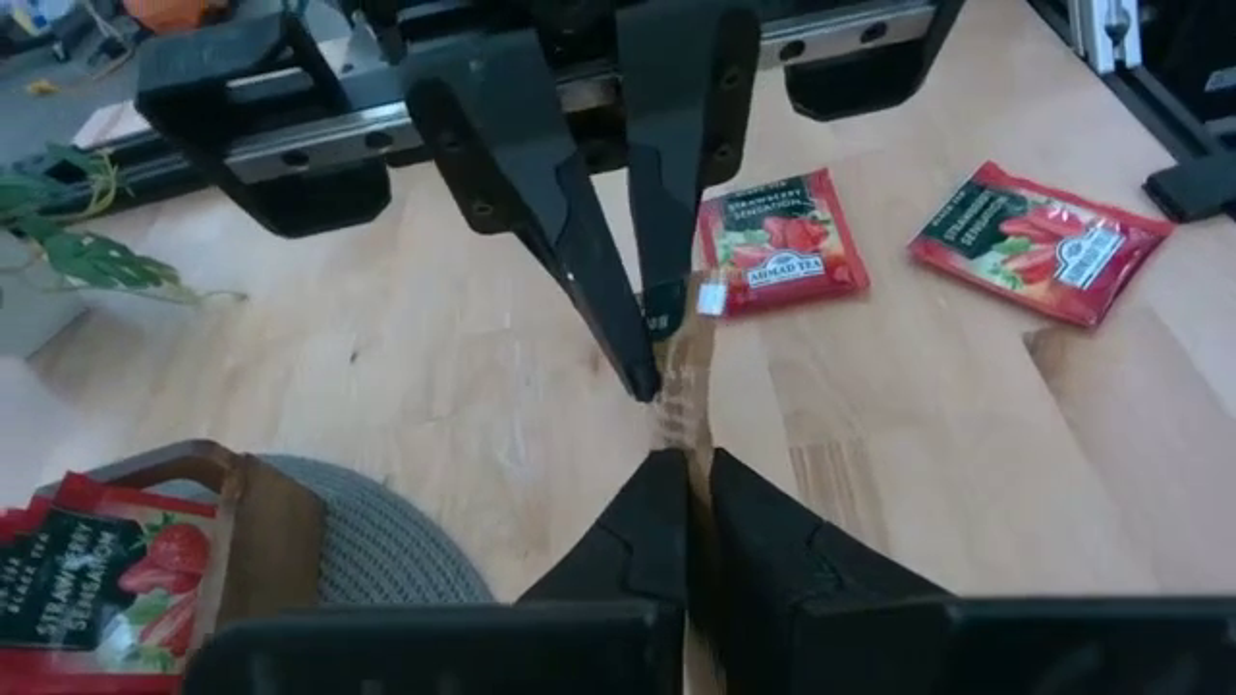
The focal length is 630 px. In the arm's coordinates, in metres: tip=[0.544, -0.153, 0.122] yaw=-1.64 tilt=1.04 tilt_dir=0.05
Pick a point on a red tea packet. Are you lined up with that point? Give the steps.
Red tea packet: pixel (105, 568)
Going straight down, the gripper lands at: (732, 640)
Error right in the image ≈ -0.196 m
Error up in the image ≈ 0.019 m
Image right, in the arm's axes = (cos(yaw), sin(yaw)) = (cos(-1.64), sin(-1.64)) = (-0.069, -0.998)
Image up, in the arm's axes = (-sin(yaw), cos(yaw)) = (0.998, -0.069)
Move = error right × image right + error up × image up = -0.196 × (-0.069, -0.998) + 0.019 × (0.998, -0.069) = (0.032, 0.194) m
Target = tip + move = (0.544, -0.153) + (0.032, 0.194) = (0.576, 0.041) m
Length of the move = √(0.032² + 0.194²) = 0.197 m
Lined up (within 0.02 m)? 0.197 ≥ 0.02, so no
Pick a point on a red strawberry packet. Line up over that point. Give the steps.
Red strawberry packet: pixel (1053, 250)
Going straight down, the gripper lands at: (732, 640)
Error right in the image ≈ 0.142 m
Error up in the image ≈ 0.131 m
Image right, in the arm's axes = (cos(yaw), sin(yaw)) = (cos(-1.64), sin(-1.64)) = (-0.069, -0.998)
Image up, in the arm's axes = (-sin(yaw), cos(yaw)) = (0.998, -0.069)
Move = error right × image right + error up × image up = 0.142 × (-0.069, -0.998) + 0.131 × (0.998, -0.069) = (0.121, -0.151) m
Target = tip + move = (0.544, -0.153) + (0.121, -0.151) = (0.665, -0.304) m
Length of the move = √(0.121² + (-0.151)²) = 0.193 m
Already lined up (within 0.02 m)? 0.193 ≥ 0.02, so no
